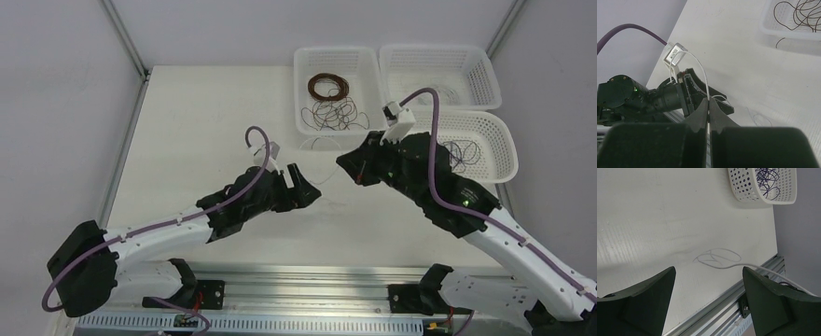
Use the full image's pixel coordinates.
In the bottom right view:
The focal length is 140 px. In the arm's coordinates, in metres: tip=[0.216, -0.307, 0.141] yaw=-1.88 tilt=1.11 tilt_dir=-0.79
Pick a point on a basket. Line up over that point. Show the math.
Basket: pixel (747, 185)
Spot straight below the gripper: (658, 265)
Gap right in the picture ≈ 0.192 m
Gap up in the picture ≈ 0.192 m
Picture right, in the arm's axes = (cos(yaw), sin(yaw)) = (cos(-1.88), sin(-1.88)) = (-0.304, -0.953)
Picture up, in the arm's axes = (-sin(yaw), cos(yaw)) = (0.953, -0.304)
Move = gap right × picture right + gap up × picture up = 0.192 × (-0.304, -0.953) + 0.192 × (0.953, -0.304) = (0.125, -0.241) m
Goal = tip + move = (0.216, -0.307) + (0.125, -0.241) = (0.341, -0.548) m
Distance to move = √(0.125² + (-0.241)²) = 0.271 m
Lined up before moving (within 0.02 m)? 0.271 ≥ 0.02, so no
